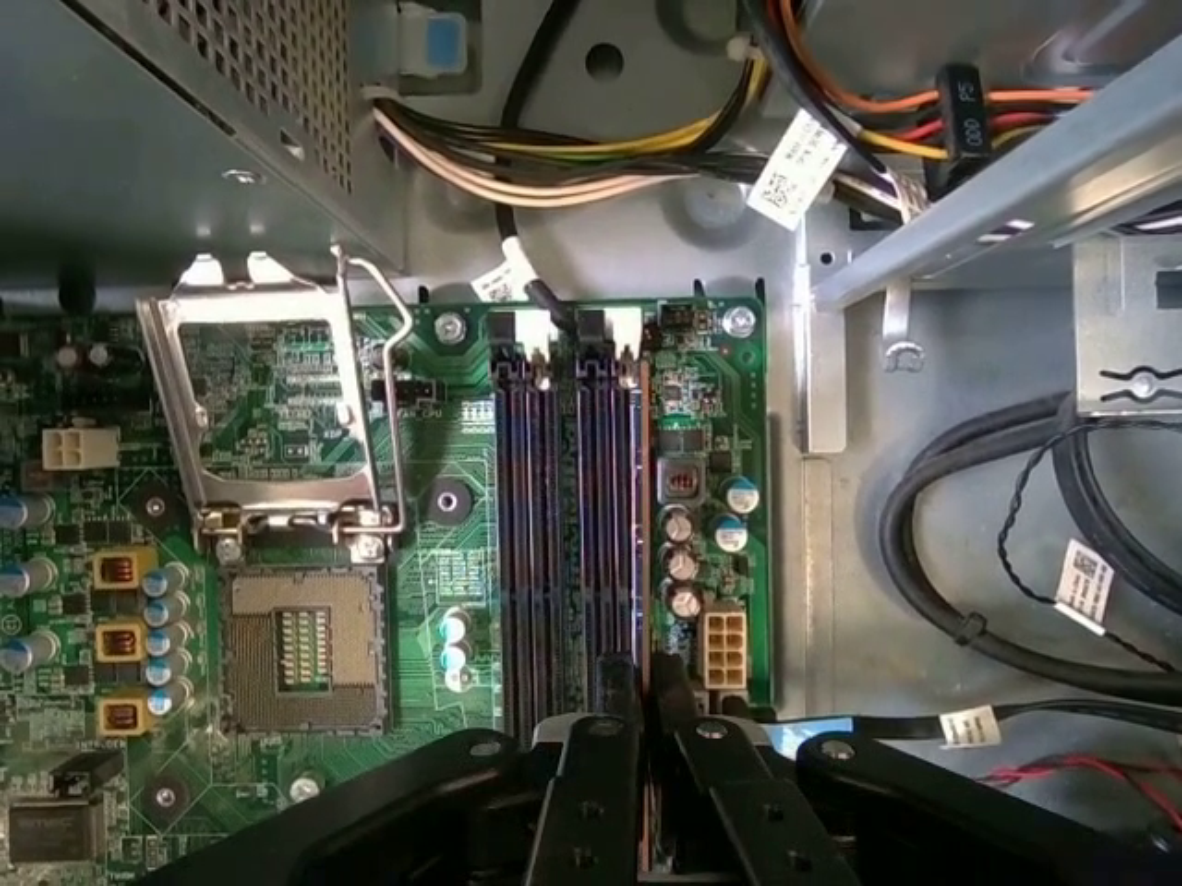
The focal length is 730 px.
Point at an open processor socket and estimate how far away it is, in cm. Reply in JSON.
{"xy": [294, 648], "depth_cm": 18.5}
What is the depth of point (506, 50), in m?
0.191
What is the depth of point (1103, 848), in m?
0.078
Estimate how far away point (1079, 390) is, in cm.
14.0
